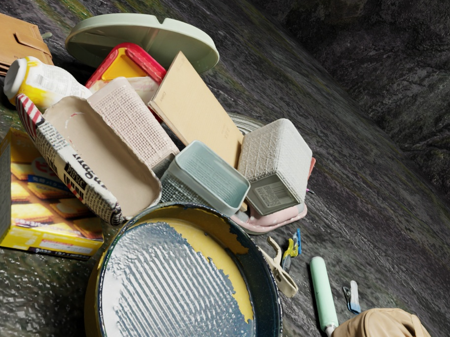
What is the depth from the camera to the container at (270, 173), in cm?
68.9
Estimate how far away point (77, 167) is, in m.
0.418
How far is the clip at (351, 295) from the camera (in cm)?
76.3
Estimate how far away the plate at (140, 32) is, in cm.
70.7
